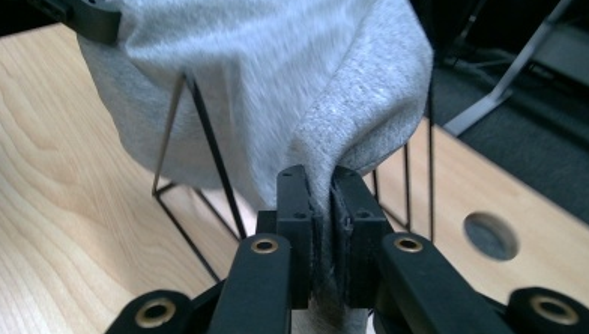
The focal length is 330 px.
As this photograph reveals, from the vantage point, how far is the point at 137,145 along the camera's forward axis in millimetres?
204

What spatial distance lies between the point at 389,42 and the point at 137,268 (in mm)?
234

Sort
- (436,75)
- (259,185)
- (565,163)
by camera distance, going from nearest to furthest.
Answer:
(259,185)
(565,163)
(436,75)

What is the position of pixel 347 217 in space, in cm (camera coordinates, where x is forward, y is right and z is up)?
(8.0, 1.3, -1.2)

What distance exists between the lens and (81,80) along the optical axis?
14.52 inches

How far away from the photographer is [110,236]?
258mm

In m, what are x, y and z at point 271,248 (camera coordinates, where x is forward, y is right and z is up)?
(0.067, -0.005, -0.017)

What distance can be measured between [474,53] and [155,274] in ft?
6.404

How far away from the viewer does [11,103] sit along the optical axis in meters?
0.335

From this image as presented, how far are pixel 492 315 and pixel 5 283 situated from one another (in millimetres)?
303

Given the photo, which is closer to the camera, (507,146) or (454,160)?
(454,160)

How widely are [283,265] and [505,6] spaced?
2044mm

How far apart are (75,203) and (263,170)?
0.218 metres

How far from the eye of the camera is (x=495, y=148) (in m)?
1.338

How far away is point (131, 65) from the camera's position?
0.572 ft

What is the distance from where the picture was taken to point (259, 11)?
0.166 metres

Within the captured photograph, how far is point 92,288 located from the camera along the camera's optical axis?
0.232 meters

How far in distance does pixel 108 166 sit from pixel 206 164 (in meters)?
0.158

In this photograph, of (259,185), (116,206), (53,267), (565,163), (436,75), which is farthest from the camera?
(436,75)

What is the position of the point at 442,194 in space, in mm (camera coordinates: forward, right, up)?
(324, 146, -27)

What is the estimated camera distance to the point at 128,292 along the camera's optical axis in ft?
0.766

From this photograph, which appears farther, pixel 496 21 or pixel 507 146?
pixel 496 21

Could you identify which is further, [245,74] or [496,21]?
[496,21]
